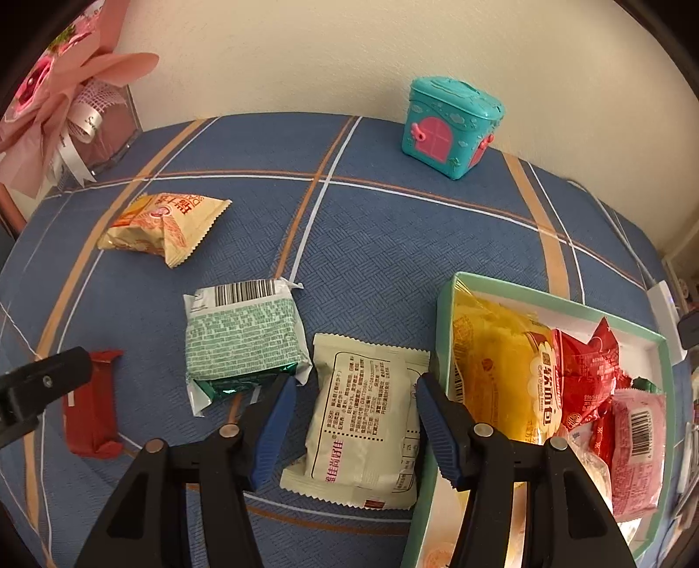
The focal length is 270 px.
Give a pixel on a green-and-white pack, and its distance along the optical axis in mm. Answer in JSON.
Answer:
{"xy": [243, 337], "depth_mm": 118}

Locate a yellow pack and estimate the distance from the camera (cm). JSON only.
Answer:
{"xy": [503, 367], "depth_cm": 9.8}

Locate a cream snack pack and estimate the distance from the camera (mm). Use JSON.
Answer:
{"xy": [365, 420], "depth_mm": 113}

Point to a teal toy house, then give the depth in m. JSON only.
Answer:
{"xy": [452, 125], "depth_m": 0.177}

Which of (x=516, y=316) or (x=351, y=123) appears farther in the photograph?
(x=351, y=123)

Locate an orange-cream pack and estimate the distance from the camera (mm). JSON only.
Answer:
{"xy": [164, 225], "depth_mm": 132}

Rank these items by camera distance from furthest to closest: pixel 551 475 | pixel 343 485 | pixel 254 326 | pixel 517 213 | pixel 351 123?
pixel 351 123 → pixel 517 213 → pixel 254 326 → pixel 343 485 → pixel 551 475

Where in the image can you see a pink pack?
(636, 441)

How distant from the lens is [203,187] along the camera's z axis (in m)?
0.195

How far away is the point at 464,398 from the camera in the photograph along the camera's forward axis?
0.354ft

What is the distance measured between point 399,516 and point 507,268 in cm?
17.7

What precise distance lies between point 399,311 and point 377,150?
0.177 meters

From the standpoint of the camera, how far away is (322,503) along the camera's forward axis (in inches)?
4.22

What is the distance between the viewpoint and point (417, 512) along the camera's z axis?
0.099 meters

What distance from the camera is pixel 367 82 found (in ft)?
0.771

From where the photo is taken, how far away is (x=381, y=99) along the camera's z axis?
253mm

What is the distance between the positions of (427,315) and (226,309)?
111mm

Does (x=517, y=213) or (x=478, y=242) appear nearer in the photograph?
(x=478, y=242)

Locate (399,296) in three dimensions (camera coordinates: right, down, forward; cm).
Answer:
(2.7, -0.7, 15.9)

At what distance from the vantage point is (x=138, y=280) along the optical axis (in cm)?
15.3

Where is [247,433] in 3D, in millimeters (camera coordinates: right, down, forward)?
(-34, 40, 74)

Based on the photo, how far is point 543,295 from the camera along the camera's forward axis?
137 mm

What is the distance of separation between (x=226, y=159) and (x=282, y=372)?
0.223 m
